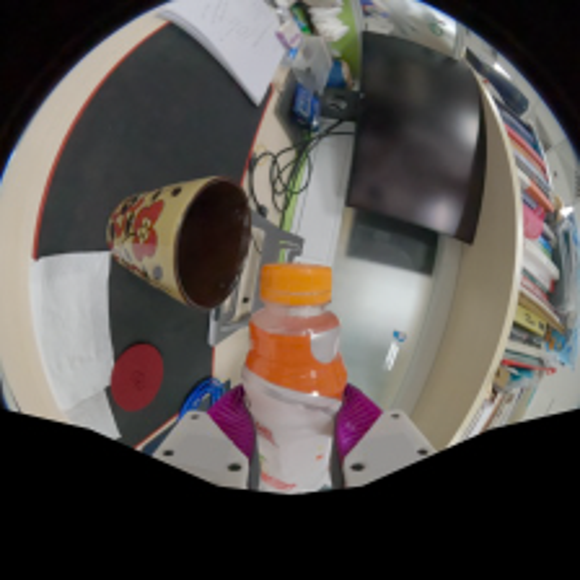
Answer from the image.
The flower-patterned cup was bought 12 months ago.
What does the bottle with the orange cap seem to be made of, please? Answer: It seems to be made of plastic.
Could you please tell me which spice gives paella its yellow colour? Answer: Saffron
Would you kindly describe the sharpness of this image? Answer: Slightly soft and blurry
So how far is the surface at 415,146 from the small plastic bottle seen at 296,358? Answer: 495 millimeters
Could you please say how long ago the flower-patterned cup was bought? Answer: 12 months ago
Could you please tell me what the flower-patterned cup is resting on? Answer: The flower-patterned cup is on a dark mat with a red edge.
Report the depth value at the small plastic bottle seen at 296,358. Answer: 97 millimeters
